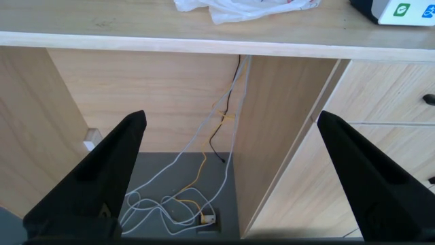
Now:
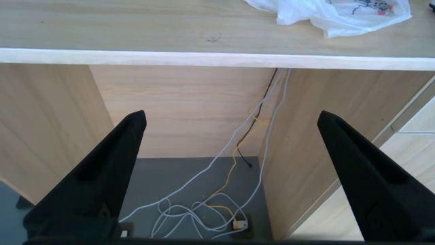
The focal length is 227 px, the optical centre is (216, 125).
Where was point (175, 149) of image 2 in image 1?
[148, 143]
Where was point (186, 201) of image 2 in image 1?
[156, 195]
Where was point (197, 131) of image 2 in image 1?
[168, 126]
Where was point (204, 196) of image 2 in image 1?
[175, 190]
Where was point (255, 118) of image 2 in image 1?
[224, 113]
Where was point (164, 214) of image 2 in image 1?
[132, 208]
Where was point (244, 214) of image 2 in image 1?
[212, 209]
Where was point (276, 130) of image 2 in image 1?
[242, 125]
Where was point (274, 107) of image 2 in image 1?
[241, 103]
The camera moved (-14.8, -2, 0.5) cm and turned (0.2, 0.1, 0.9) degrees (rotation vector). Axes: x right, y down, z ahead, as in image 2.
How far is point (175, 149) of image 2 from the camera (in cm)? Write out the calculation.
Same point in image 1: (148, 143)
Lens distortion: small
Corrected for the turn = (148, 143) rotated by (-0.2, -0.1, -0.9) degrees = (148, 145)
Shift in x = 148 - 175 = -27 px
Pixels from centre = 148 - 216 = -68 px
Depth = (focal length * move right - pixels from centre * move ahead) / shift = (227 * (-14.8) - (-68) * 0.5) / (-27) = (-3359.6 - (-34)) / (-27) = -3325.6 / (-27) = 123.2 cm
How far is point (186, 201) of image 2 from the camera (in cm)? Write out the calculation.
Same point in image 1: (156, 195)
Lens distortion: small
Corrected for the turn = (156, 195) rotated by (-0.2, -0.1, -0.9) degrees = (157, 197)
Shift in x = 157 - 186 = -29 px
Pixels from centre = 157 - 216 = -59 px
Depth = (focal length * move right - pixels from centre * move ahead) / shift = (227 * (-14.8) - (-59) * 0.5) / (-29) = (-3359.6 - (-29.5)) / (-29) = -3330.1 / (-29) = 114.8 cm
